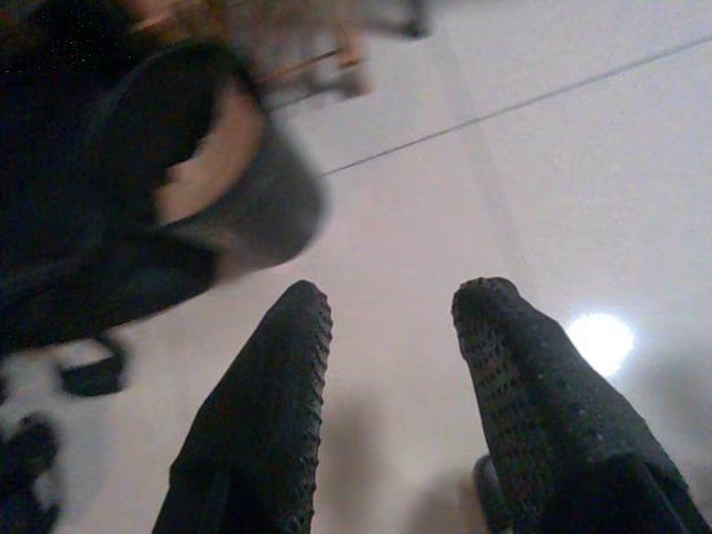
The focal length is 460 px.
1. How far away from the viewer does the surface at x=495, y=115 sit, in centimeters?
68.6 cm.
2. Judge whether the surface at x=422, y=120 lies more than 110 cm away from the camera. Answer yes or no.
No.
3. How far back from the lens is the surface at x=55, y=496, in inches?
32.2 in.
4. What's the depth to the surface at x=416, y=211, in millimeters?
685 mm.
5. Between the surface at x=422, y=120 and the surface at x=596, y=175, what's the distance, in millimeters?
269 mm.
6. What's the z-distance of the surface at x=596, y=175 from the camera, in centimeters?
62.1 cm.
